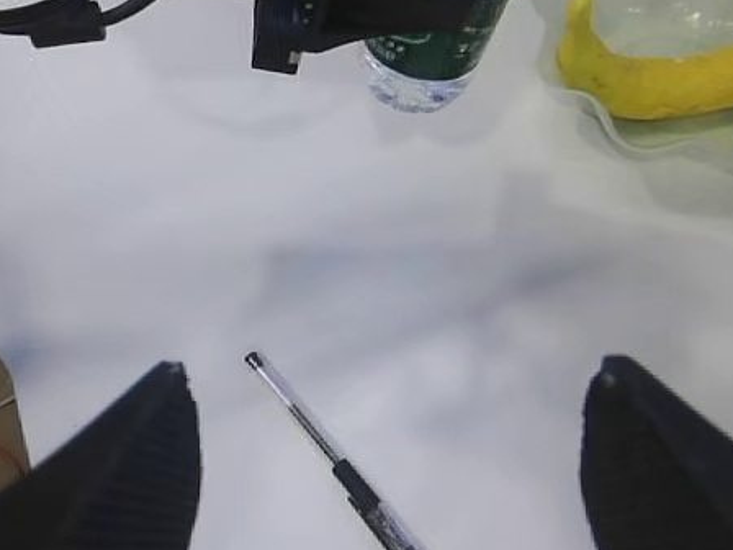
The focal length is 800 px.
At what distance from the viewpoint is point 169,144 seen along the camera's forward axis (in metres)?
0.569

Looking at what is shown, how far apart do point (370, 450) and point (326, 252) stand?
13.1 cm

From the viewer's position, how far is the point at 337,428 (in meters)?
0.462

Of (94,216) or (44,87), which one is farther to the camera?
(44,87)

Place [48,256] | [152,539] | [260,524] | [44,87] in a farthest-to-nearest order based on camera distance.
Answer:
[44,87] → [48,256] → [260,524] → [152,539]

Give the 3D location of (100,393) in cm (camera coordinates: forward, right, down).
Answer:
(48.1, -15.4, 6.8)

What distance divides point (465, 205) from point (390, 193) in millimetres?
51

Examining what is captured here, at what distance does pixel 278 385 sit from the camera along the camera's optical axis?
474 mm

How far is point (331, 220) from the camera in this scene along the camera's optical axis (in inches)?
20.87

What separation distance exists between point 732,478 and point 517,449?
37.7 cm

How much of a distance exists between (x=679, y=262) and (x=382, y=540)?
25.0 centimetres

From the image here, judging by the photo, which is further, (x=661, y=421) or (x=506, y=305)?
(x=506, y=305)

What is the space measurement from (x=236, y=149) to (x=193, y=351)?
15.3cm

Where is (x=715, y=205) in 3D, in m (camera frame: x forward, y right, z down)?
(0.523, 0.230, -0.046)

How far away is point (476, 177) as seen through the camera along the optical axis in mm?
541

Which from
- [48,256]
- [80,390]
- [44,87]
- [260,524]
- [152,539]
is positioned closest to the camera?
[152,539]

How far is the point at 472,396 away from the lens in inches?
18.37

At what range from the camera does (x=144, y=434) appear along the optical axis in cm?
9.8

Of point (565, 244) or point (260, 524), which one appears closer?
point (260, 524)

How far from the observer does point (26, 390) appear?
48.4 centimetres

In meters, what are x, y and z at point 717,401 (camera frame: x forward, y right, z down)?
(0.459, 0.199, 0.072)

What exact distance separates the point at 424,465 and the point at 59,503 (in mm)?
381

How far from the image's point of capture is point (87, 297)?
1.682 ft
